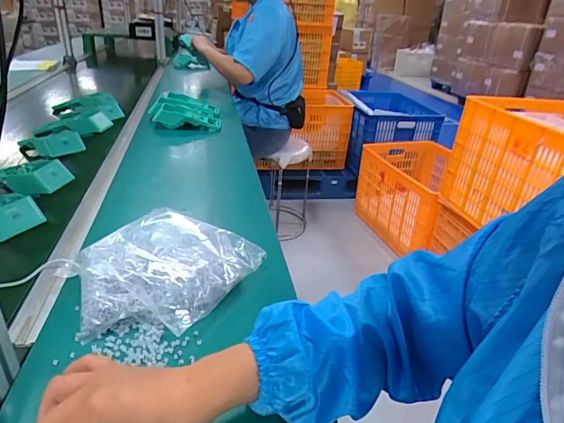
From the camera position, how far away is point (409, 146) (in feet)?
7.478

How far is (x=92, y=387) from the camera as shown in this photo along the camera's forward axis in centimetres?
30.2

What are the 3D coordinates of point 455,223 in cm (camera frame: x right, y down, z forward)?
(68.5, 4.6, 159.3)

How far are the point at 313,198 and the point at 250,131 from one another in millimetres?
873

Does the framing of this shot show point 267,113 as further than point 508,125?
Yes

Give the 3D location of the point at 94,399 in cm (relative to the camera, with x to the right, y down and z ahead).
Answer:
(-13.2, 13.2, 28.5)

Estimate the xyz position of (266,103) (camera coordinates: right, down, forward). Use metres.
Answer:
(-0.066, -0.465, 1.738)

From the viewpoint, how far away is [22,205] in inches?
24.15

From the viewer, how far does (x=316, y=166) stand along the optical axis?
2578 mm

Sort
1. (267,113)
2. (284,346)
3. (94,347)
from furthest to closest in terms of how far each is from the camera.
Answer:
1. (267,113)
2. (94,347)
3. (284,346)

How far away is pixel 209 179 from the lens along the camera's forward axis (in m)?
0.918

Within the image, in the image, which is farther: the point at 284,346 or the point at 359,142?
the point at 359,142

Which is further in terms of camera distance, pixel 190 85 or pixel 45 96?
pixel 45 96

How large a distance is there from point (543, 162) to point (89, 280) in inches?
47.16

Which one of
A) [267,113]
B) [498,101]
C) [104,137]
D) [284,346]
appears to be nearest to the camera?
[284,346]

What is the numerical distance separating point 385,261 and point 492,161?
2.760ft

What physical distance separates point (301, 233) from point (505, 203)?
3.474 feet

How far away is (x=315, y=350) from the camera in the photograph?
348 mm

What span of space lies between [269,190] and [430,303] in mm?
2190

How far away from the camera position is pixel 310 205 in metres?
2.529

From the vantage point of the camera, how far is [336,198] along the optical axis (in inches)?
101.00

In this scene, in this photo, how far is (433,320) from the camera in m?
0.321

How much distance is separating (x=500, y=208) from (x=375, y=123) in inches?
40.53
